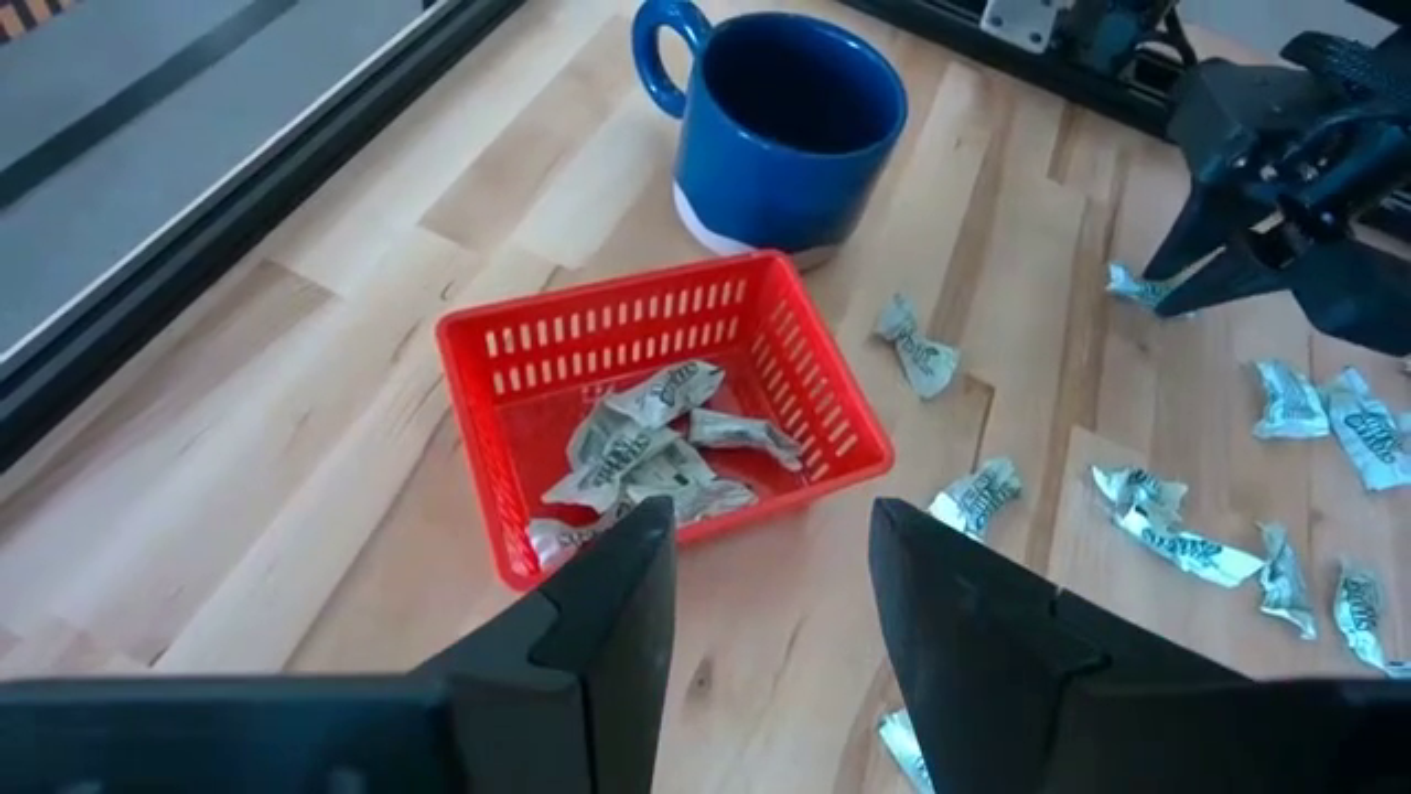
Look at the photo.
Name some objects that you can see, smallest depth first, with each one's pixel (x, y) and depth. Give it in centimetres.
red plastic basket: [521, 373], 31.1 cm
blue ceramic mug: [792, 122], 39.8 cm

